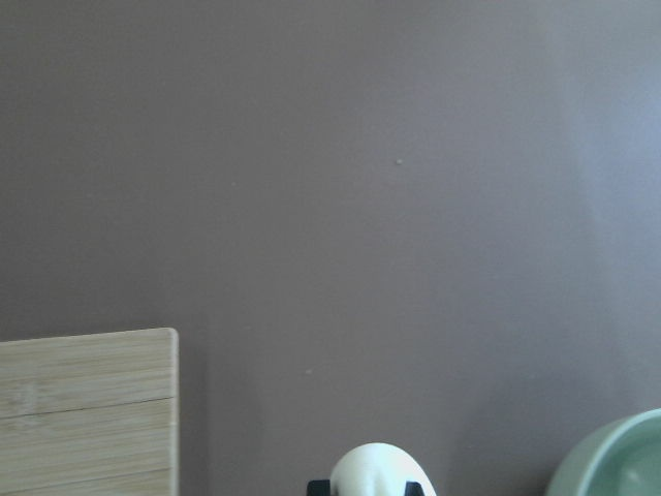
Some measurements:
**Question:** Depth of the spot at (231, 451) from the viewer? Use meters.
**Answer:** approximately 0.240 m

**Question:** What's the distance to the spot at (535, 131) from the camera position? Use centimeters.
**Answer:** approximately 34.9 cm

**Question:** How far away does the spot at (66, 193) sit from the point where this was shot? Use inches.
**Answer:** approximately 10.2 in

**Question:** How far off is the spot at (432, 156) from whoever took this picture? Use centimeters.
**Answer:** approximately 32.2 cm

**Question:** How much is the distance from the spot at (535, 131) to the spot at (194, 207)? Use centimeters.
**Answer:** approximately 24.6 cm

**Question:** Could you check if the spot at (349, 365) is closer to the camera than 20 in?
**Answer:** yes

